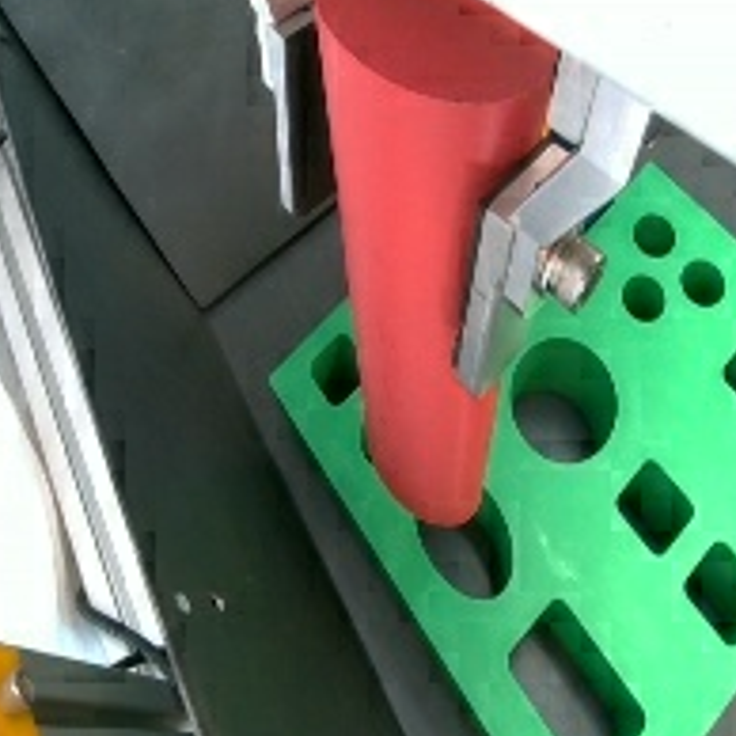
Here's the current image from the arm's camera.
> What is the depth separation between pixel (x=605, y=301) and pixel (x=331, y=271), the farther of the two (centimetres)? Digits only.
8.6
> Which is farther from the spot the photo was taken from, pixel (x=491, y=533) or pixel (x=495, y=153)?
pixel (x=491, y=533)
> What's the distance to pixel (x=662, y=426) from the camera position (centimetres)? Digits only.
29.3
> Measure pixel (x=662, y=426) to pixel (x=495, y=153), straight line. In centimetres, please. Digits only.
21.5
